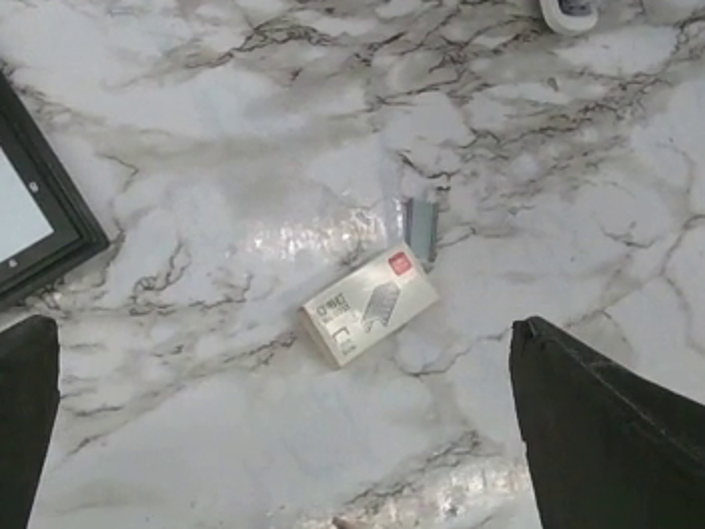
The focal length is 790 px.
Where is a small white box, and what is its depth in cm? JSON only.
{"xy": [387, 291], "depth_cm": 33.1}
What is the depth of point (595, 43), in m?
0.401
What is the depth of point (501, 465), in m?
0.350
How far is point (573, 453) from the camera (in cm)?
11.2
